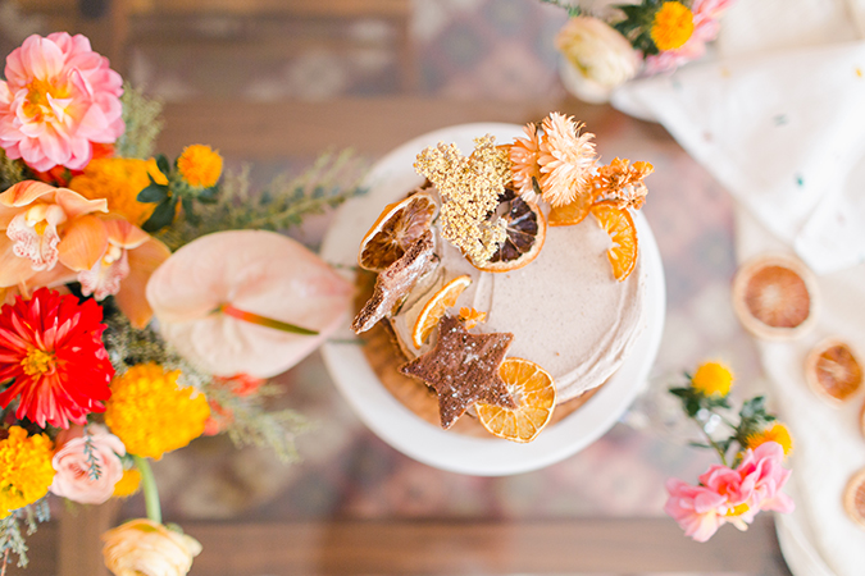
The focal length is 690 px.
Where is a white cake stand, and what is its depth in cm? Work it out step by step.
Pixel: (427, 433)
Edges: (342, 205), (578, 451)
Size in pixels = sqrt((578 - 342)**2 + (451 - 205)**2) = 341 px
Physical size ~ 27.7 cm
Depth = focal length * physical size / size in pixels = 690 * 27.7 / 341 = 56.0 cm
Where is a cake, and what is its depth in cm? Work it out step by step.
Pixel: (511, 274)
Edges: (447, 428), (573, 120)
Size in pixels = sqrt((573 - 447)**2 + (428 - 120)**2) = 333 px
Physical size ~ 21.2 cm
Depth = focal length * physical size / size in pixels = 690 * 21.2 / 333 = 43.9 cm
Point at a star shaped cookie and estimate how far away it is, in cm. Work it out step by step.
Pixel: (463, 369)
Edges: (429, 351), (515, 402)
Size in pixels = sqrt((515 - 429)**2 + (402 - 351)**2) = 100 px
Physical size ~ 6.2 cm
Depth = focal length * physical size / size in pixels = 690 * 6.2 / 100 = 42.8 cm
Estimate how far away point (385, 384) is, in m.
0.559
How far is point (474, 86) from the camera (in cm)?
76.7
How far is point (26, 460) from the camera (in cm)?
42.5
